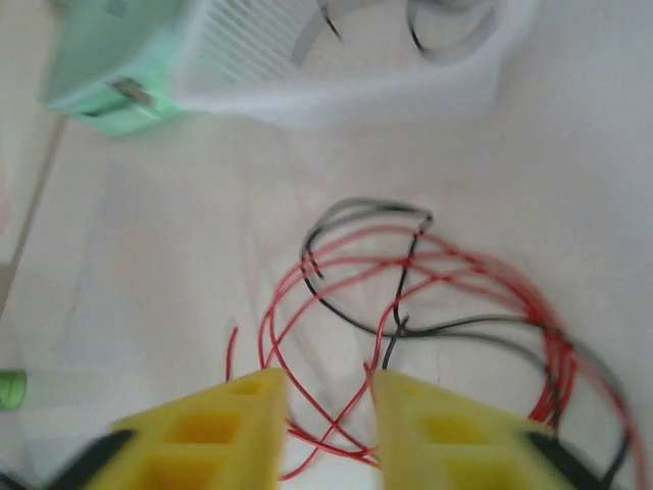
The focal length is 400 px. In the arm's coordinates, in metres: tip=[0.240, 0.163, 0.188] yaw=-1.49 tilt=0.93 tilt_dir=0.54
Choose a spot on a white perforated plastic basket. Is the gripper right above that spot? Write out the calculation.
White perforated plastic basket: at (266, 60)
Spot straight below the gripper: (478, 386)
Gap right in the image ≈ -0.146 m
Gap up in the image ≈ 0.281 m
Image right, in the arm's axes = (cos(yaw), sin(yaw)) = (cos(-1.49), sin(-1.49)) = (0.081, -0.997)
Image up, in the arm's axes = (-sin(yaw), cos(yaw)) = (0.997, 0.081)
Move = gap right * image right + gap up * image up = -0.146 * (0.081, -0.997) + 0.281 * (0.997, 0.081) = (0.268, 0.168) m
Target = tip + move = (0.240, 0.163) + (0.268, 0.168) = (0.508, 0.331) m
Distance to move = sqrt(0.268^2 + 0.168^2) = 0.316 m
Lined up (within 0.02 m)? 0.316 >= 0.02, so no
